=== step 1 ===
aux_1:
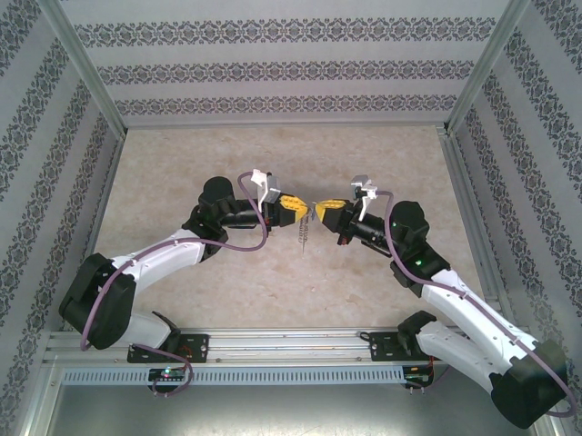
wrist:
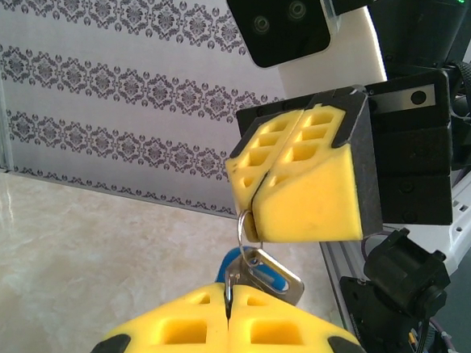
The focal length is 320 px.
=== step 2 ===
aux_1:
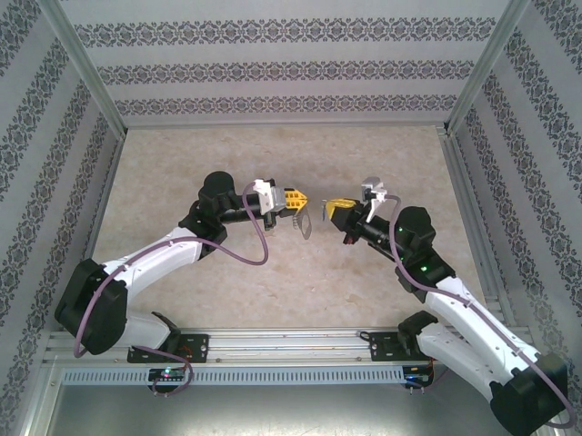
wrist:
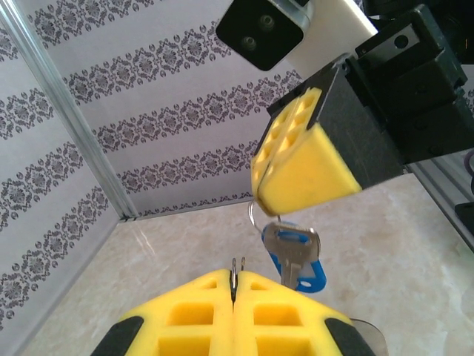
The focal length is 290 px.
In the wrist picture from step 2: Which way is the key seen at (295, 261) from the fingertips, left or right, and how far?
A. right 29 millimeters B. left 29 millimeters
A. right 29 millimeters

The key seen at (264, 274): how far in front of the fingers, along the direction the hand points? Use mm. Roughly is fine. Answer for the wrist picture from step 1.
13 millimeters

